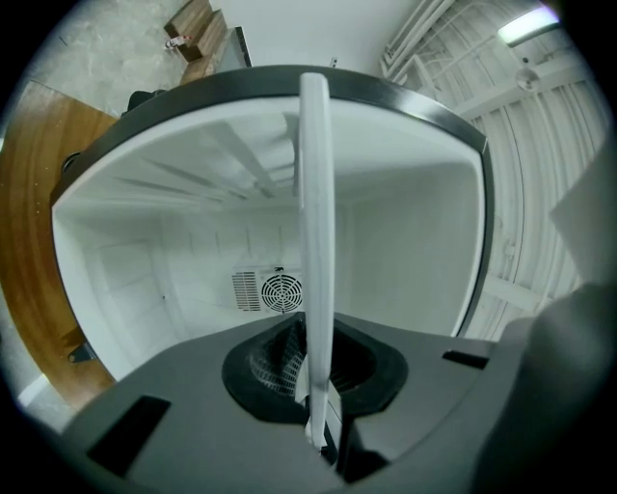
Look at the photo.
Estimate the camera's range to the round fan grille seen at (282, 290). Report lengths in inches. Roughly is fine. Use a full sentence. In camera coordinates, the round fan grille seen at (282, 290) has a depth of 10 in.
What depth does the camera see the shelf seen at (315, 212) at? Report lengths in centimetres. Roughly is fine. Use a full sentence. From the viewpoint of this photo, the shelf seen at (315, 212) is 5 cm away.
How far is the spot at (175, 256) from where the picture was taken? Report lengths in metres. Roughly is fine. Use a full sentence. The distance between the lens and the spot at (175, 256) is 0.23 m.
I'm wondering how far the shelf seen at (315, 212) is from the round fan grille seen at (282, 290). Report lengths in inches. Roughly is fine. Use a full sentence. Taking depth into account, the round fan grille seen at (282, 290) and the shelf seen at (315, 212) are 9 in apart.
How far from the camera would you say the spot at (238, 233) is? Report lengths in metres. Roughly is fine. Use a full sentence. The distance from the camera to the spot at (238, 233) is 0.24 m.
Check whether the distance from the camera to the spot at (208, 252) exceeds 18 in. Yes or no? No
